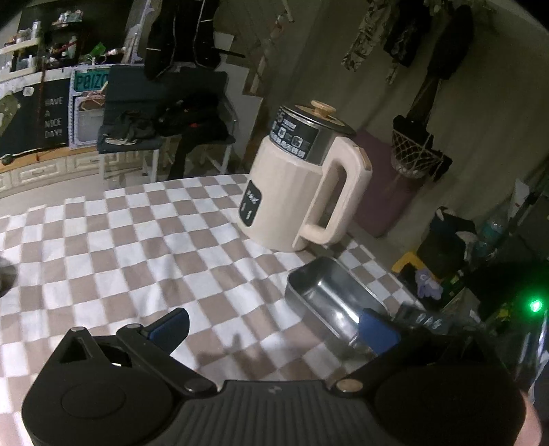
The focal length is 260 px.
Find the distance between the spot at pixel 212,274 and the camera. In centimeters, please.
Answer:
The depth is 33 cm.
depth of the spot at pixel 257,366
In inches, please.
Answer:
Its depth is about 10 in.
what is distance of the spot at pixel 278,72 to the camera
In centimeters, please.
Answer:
The depth is 227 cm.
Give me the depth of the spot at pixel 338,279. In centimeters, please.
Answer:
I'd estimate 37 cm.
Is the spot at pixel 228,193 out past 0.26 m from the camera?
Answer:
Yes.
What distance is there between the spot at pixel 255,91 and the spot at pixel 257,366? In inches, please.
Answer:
About 89 in apart.
